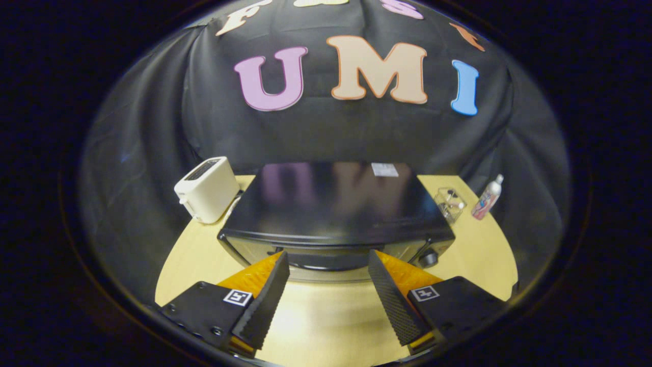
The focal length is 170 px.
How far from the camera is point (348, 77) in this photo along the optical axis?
0.446m

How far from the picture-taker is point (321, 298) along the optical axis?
0.287 m

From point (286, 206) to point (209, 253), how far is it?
34.8cm

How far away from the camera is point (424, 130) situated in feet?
1.846

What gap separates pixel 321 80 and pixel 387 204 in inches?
20.83

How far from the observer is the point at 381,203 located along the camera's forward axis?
0.246m

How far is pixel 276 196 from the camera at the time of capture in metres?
0.266

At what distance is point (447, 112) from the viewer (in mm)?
487

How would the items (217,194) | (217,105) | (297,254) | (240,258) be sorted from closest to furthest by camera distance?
(297,254)
(240,258)
(217,194)
(217,105)

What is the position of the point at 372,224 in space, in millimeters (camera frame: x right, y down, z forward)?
(55, 51, 210)

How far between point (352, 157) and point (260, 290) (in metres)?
0.654

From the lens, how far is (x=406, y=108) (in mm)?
509

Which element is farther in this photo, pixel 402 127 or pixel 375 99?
pixel 402 127

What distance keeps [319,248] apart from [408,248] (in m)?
0.119

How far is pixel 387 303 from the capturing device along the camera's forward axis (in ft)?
0.263

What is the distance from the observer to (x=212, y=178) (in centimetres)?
44.4

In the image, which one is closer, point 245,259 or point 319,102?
point 245,259

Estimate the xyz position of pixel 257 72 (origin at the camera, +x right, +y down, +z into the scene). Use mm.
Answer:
(-282, -521, 438)

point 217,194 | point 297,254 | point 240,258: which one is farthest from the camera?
point 217,194

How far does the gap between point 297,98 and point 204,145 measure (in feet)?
1.878

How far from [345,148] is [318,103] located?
22.9 cm

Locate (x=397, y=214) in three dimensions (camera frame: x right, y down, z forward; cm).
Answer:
(9.6, 4.0, 22.3)
